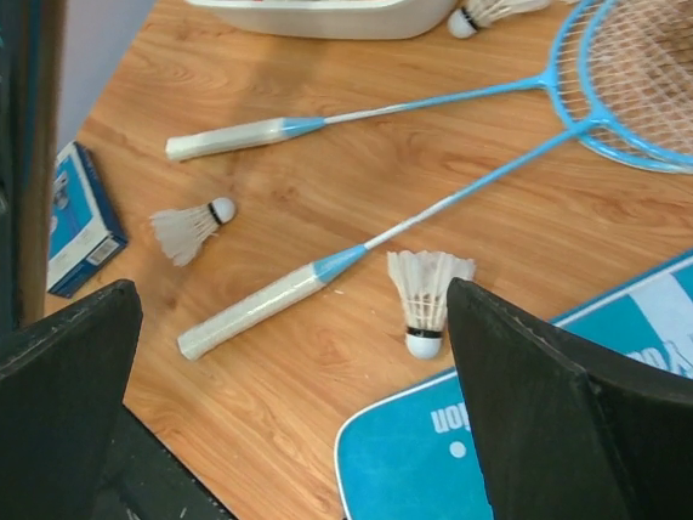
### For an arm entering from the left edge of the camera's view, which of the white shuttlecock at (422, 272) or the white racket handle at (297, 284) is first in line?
the white racket handle

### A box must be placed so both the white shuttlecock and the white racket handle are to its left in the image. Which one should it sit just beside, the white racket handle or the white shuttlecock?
the white shuttlecock

